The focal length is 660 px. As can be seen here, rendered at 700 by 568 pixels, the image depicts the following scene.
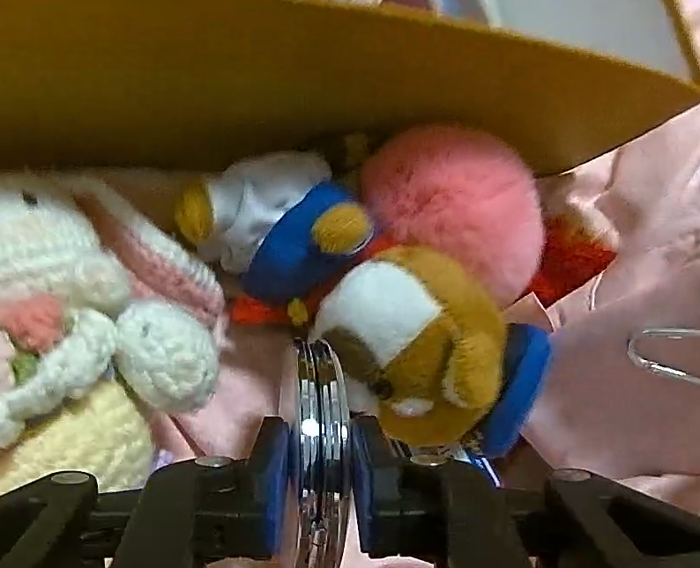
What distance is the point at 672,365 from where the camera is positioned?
0.670 ft

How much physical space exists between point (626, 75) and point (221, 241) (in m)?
0.157

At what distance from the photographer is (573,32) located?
1.022 ft

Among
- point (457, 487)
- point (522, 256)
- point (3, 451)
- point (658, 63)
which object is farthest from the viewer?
point (658, 63)

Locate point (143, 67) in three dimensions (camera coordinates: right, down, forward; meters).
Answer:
(-0.057, -0.061, 0.171)

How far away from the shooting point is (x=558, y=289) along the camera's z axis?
10.64 inches

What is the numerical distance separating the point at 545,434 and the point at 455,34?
0.496 ft

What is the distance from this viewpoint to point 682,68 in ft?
0.832

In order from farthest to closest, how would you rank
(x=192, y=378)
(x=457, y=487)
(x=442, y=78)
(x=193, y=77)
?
(x=442, y=78)
(x=193, y=77)
(x=192, y=378)
(x=457, y=487)

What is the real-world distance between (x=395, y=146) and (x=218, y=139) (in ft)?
0.203

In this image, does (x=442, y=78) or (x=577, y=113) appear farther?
(x=577, y=113)

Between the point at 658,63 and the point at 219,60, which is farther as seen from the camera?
the point at 658,63

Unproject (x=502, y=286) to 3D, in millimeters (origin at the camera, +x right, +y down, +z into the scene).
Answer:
(55, 1, 232)

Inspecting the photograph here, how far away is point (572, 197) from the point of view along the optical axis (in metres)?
0.327

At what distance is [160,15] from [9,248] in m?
0.073

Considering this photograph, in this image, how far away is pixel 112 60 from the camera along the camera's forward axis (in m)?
0.164

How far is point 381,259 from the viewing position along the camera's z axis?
0.195m

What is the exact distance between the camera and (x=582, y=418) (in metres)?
0.235

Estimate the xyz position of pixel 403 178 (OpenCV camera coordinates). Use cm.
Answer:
(1.8, -3.6, 22.1)

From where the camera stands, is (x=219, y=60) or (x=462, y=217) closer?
(x=219, y=60)

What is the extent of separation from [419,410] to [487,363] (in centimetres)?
2.6

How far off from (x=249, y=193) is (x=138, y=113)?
0.143ft

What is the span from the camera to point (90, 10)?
0.141 meters
